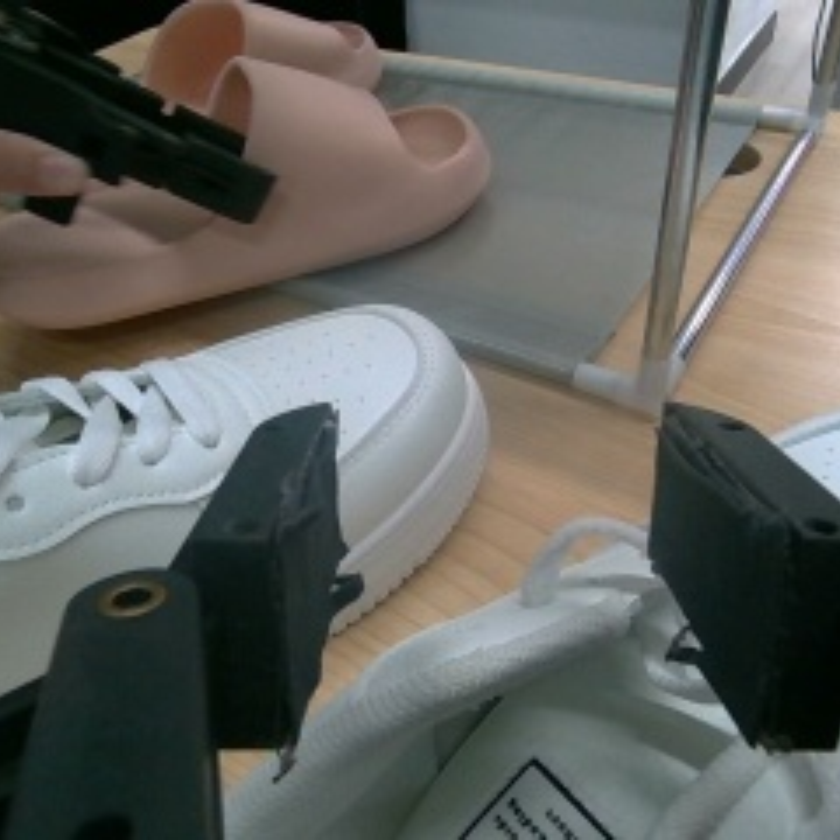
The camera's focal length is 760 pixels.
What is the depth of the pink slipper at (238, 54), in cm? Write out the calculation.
Real size ≈ 14.4 cm
Opposite edges: (148, 54), (379, 54)
Apparent size = 379 − 148 = 231 px
Distance from the camera = focal length × real size / apparent size = 760 × 14.4 / 231 = 47.4 cm
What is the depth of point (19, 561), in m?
0.162
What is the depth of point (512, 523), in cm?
25.7
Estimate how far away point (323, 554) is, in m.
0.091
